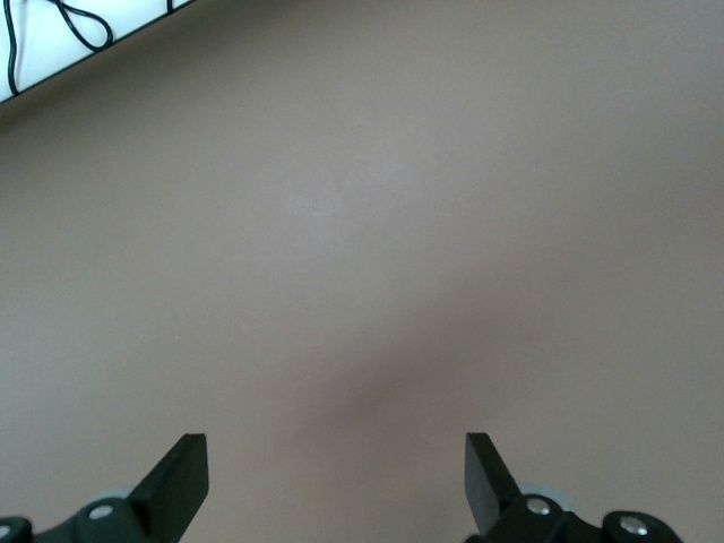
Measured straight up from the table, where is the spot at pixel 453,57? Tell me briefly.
Its height is 0.000 m.
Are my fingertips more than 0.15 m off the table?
yes
